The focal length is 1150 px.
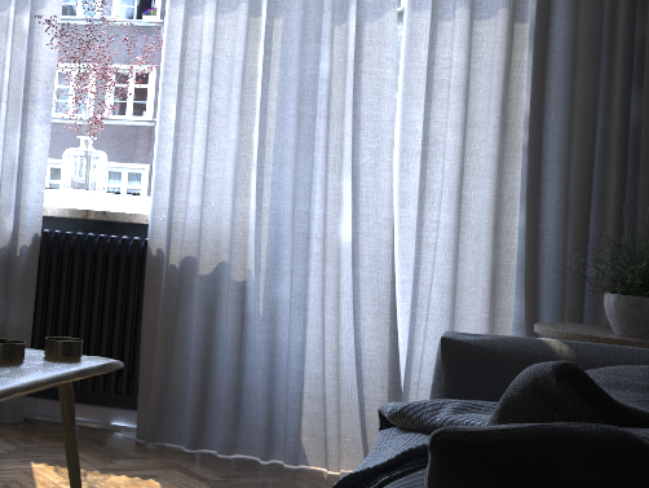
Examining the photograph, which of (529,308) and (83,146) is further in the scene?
(83,146)

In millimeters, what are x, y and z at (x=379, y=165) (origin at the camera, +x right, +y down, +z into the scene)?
(189, -276, 4037)

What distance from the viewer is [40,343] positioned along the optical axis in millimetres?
4361

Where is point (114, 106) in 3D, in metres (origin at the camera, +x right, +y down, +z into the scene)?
(-0.87, -0.57, 4.66)

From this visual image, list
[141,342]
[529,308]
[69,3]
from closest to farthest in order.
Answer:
[529,308]
[141,342]
[69,3]

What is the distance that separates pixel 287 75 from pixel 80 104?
2.89ft

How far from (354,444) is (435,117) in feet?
3.83

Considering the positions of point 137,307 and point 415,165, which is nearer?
point 415,165

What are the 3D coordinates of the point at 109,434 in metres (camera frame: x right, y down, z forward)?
(-0.81, 0.72, 4.30)

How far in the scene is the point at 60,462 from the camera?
3731 millimetres

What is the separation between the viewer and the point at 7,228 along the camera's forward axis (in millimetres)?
4304

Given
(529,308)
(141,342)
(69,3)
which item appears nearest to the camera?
(529,308)

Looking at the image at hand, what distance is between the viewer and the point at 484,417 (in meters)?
2.35

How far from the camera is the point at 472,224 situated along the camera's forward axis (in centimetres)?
398

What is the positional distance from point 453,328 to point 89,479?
1.32 metres

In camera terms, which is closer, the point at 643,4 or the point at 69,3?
the point at 643,4

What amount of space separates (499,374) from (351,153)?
1448 millimetres

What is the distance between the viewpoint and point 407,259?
406cm

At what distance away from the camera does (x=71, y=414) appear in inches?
82.6

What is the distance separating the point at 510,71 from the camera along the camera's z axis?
396 centimetres

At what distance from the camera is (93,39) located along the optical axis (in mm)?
4679

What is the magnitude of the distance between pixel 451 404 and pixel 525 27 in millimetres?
1863

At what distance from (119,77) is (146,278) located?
939 mm
